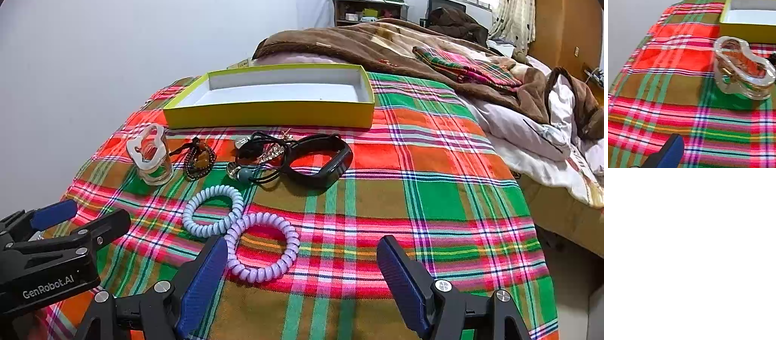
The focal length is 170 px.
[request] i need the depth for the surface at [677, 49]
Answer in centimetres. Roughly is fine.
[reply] Close to 26 cm.
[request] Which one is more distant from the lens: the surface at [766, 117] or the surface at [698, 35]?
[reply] The surface at [698, 35] is the farther one.
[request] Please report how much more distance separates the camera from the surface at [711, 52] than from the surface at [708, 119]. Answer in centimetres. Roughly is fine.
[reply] The surface at [711, 52] sits 7 cm further back.
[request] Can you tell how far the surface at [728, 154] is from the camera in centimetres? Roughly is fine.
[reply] About 14 cm.
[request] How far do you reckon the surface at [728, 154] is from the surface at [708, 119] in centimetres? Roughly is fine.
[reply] Around 4 cm, point to point.
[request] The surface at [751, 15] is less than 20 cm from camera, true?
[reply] no
